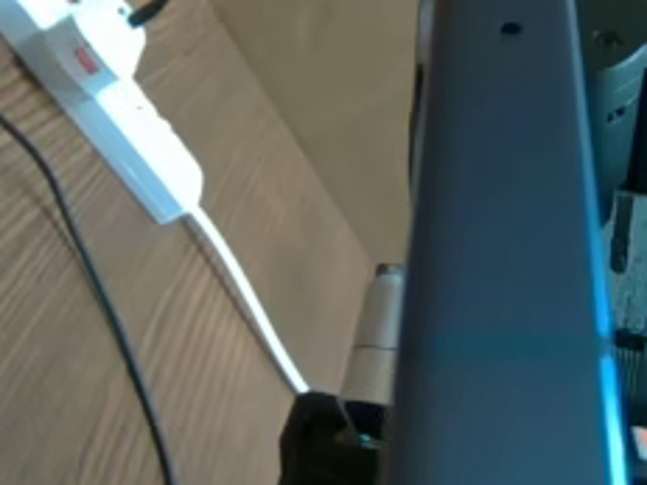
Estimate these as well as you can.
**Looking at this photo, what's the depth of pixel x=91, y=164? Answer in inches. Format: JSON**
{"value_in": 23.0}

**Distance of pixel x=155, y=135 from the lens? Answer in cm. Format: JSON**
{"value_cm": 62.0}

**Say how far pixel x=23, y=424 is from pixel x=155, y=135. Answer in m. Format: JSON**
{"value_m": 0.238}

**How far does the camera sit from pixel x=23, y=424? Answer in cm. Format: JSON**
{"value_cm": 43.9}

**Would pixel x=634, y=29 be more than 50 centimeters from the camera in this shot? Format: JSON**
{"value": false}

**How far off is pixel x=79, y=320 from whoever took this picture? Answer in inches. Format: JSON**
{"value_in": 20.1}

